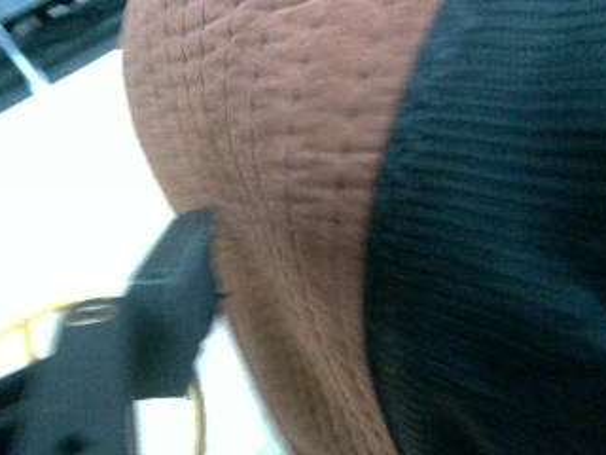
Prompt: I wonder if the surface at column 57, row 200 is further away from the camera than the surface at column 89, row 31. Reply YES or NO.
Response: NO

Prompt: From this vantage point, how far off is the surface at column 57, row 35? Give it in cm.
Response: 168.1cm

Prompt: Can you tell how much farther the camera is from the surface at column 38, row 347 than from the surface at column 88, row 349? Give it in cm.
Response: 16.9cm

Prompt: Depth to the surface at column 139, row 226, please. Give it in cm.
Response: 26.7cm

Prompt: At what distance from the camera does the surface at column 14, row 27 appear? Give it in cm.
Response: 151.0cm

Prompt: Tell me the distance between the surface at column 88, row 349 and the surface at column 89, row 31. Give it in cm.
Response: 201.6cm

Prompt: Find the real distance, not the image one, between the surface at column 38, row 347 and the surface at column 57, row 200. Give it in cm.
Response: 11.4cm

